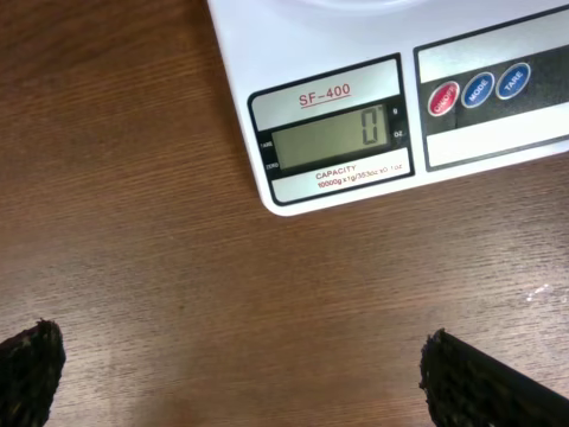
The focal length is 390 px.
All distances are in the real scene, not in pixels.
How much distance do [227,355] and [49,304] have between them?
0.375 ft

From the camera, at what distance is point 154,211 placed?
8.22 inches

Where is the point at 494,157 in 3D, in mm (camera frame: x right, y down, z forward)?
(97, -26, 186)

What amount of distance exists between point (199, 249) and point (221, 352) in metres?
0.068

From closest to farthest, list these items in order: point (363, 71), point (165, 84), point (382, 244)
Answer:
point (363, 71) < point (165, 84) < point (382, 244)

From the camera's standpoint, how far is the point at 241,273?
0.218 meters

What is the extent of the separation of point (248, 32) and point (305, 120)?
0.147ft

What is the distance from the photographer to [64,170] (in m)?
0.202

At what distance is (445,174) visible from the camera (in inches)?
7.44

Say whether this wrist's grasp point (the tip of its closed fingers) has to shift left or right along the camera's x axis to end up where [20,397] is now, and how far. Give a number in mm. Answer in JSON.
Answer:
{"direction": "left", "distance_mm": 48}

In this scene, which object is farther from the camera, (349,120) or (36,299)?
(36,299)

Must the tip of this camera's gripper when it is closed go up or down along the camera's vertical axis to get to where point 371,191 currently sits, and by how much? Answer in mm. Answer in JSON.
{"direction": "up", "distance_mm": 45}

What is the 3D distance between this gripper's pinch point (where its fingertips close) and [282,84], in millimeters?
119

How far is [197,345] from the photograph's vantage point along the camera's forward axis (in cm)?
23.1

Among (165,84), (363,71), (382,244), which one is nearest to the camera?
(363,71)

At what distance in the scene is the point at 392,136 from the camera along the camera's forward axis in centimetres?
18.2

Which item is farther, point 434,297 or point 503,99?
point 434,297

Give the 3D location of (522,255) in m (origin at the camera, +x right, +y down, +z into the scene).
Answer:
(0.126, 0.022, 0.216)

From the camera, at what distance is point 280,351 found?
0.232 metres

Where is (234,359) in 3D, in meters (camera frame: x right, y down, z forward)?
(-0.031, 0.090, 0.233)

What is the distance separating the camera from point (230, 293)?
22.2 cm

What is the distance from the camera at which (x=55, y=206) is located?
0.208 meters

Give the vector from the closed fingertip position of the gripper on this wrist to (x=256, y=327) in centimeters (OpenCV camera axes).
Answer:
(-0.7, 3.4, 13.3)

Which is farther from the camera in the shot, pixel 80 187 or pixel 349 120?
pixel 80 187

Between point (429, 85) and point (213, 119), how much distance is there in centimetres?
10.2

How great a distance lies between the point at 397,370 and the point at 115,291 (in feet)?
0.574

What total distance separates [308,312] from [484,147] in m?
0.124
